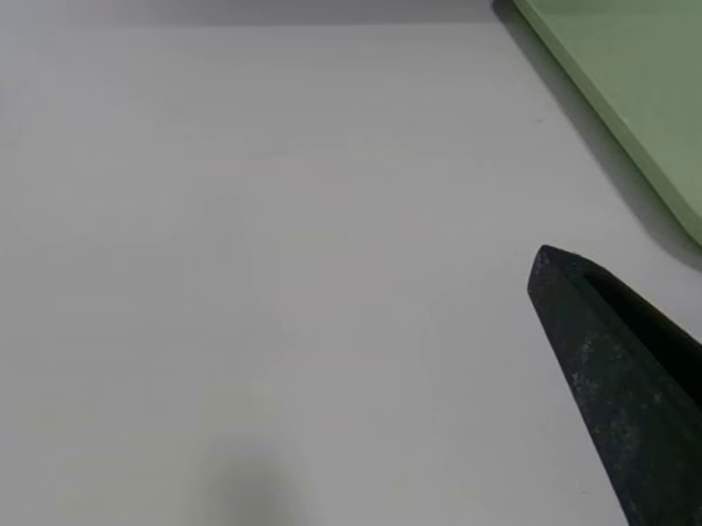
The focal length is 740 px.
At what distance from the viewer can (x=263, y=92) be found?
14.04 inches

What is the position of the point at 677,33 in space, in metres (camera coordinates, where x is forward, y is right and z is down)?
(0.436, 0.170, -0.122)

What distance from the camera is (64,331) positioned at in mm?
228

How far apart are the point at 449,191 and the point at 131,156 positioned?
0.13 metres

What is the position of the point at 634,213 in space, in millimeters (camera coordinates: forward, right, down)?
(308, 106, -19)

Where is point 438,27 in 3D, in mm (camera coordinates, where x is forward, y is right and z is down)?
(425, 46, -130)

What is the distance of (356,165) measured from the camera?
0.32 metres

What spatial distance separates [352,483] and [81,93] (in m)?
0.24

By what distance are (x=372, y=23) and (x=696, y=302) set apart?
237mm

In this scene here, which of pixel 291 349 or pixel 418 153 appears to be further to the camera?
pixel 418 153

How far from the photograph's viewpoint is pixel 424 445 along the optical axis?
21.3 centimetres

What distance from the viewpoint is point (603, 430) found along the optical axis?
0.358 feet

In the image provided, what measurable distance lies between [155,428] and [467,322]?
0.357 ft

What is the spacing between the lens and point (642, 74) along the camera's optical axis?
396 millimetres

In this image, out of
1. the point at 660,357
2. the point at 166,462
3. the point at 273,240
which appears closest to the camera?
the point at 660,357

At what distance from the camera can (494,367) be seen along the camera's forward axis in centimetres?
23.9

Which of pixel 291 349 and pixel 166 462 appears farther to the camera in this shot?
pixel 291 349

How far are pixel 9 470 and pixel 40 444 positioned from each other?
0.01 m

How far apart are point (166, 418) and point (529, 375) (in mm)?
111

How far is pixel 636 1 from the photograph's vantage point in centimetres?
46.5

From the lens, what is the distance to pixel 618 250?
0.952 ft

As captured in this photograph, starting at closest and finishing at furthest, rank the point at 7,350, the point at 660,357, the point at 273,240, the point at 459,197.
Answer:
the point at 660,357, the point at 7,350, the point at 273,240, the point at 459,197

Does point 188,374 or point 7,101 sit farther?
point 7,101
